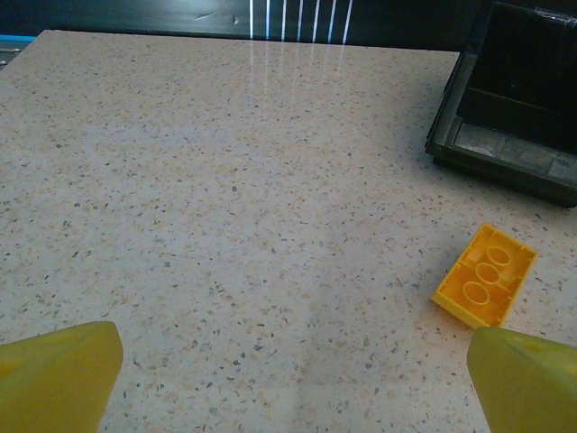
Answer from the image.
Query: depth check: the spot at [312, 404] vs the upside-down orange-yellow lego at pixel [486, 275], which is farther
Result: The upside-down orange-yellow lego at pixel [486, 275].
Query: Which one is closer to the lens, the spot at [140, 19] or the spot at [131, 285], in this image?
Result: The spot at [131, 285].
Query: Which of the spot at [155, 346] or the spot at [461, 40] is the shorter distance from the camera?
Result: The spot at [155, 346].
Query: 8 cm: is the spot at [407, 350] farther than that from the camera?
Result: Yes.
Query: Camera distance of the spot at [525, 59], in centimeters?
Result: Roughly 31.8 cm.
Query: Tell me how far it is between the upside-down orange-yellow lego at pixel [486, 275] and the spot at [140, 19]. Report lengths in centimeters.
Result: Roughly 42.8 cm.
Query: How far is it from the spot at [407, 350] over to the spot at [525, 59], in centimeters?
Result: Roughly 30.0 cm.
Query: If you measured straight from the spot at [461, 40] to the spot at [312, 404] with a ruler, what would you get, in centimeters?
Result: Roughly 45.5 cm.
